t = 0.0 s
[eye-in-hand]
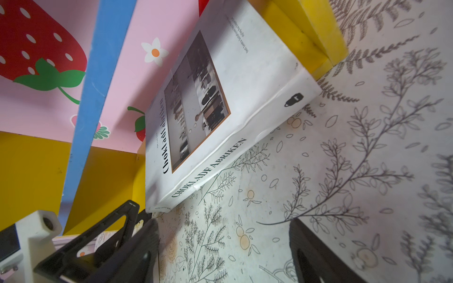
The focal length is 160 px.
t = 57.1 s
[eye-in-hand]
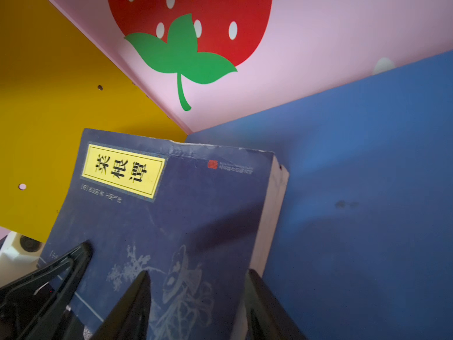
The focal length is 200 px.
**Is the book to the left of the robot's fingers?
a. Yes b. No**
a

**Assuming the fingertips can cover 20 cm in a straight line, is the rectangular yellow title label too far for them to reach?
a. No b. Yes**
a

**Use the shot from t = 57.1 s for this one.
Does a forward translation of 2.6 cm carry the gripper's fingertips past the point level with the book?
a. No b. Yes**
a

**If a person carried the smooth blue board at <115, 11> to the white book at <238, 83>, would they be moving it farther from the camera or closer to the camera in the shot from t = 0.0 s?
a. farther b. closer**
a

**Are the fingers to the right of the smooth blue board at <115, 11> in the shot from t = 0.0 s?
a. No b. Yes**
b

